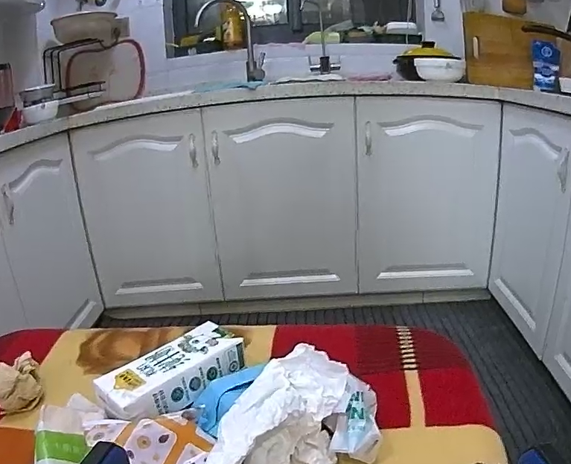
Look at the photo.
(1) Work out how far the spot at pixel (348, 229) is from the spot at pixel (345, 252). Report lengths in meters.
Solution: 0.081 meters.
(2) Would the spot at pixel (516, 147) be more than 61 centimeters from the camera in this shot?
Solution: Yes.
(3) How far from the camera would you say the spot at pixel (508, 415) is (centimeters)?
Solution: 97.1 centimeters.
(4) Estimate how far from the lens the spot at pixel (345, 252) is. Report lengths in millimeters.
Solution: 1509 millimeters.
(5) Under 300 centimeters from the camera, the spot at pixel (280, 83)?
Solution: Yes.
